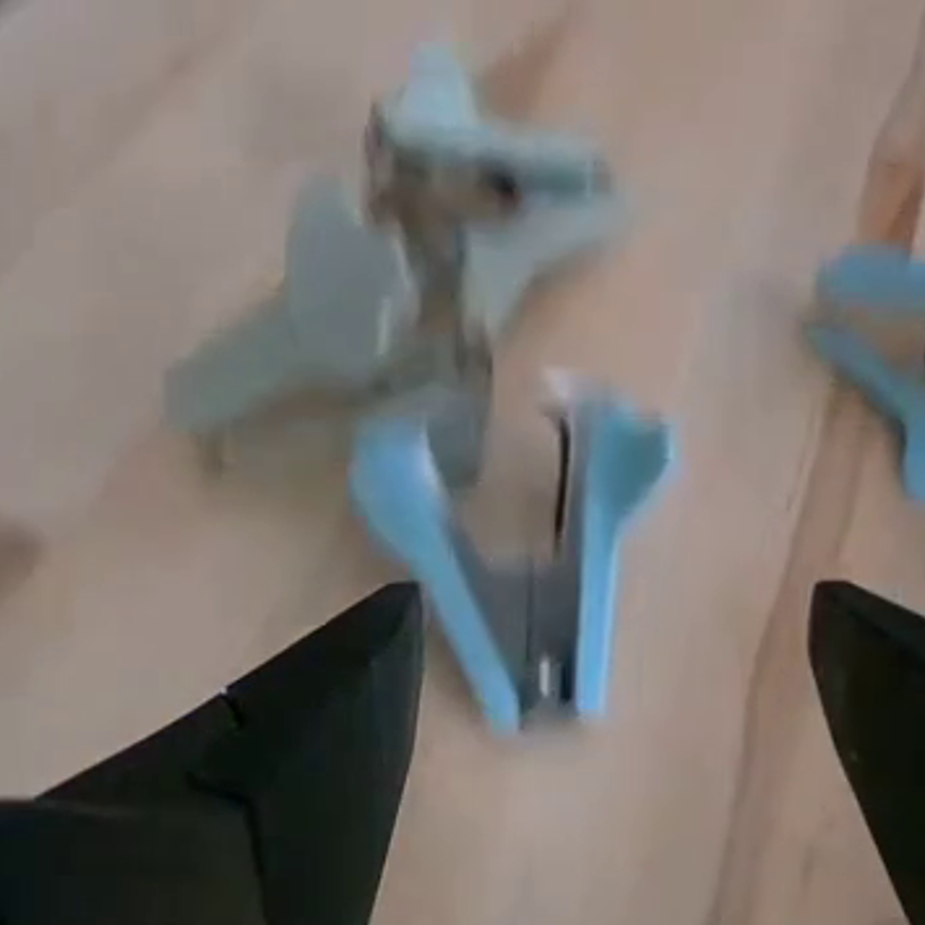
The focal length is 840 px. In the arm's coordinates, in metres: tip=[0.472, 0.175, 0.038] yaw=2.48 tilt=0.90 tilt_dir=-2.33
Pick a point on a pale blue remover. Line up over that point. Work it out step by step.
Pale blue remover: at (535, 574)
Where the gripper would land: (593, 679)
Error right in the image ≈ -0.010 m
Error up in the image ≈ 0.016 m
Image right, in the arm's axes = (cos(yaw), sin(yaw)) = (cos(2.48), sin(2.48)) = (-0.789, 0.614)
Image up, in the arm's axes = (-sin(yaw), cos(yaw)) = (-0.614, -0.789)
Move = error right × image right + error up × image up = -0.010 × (-0.789, 0.614) + 0.016 × (-0.614, -0.789) = (-0.002, -0.019) m
Target = tip + move = (0.472, 0.175) + (-0.002, -0.019) = (0.470, 0.156) m
Distance to move = √((-0.002)² + (-0.019)²) = 0.019 m
Lined up before the move (within 0.02 m)? 0.019 < 0.02, so yes
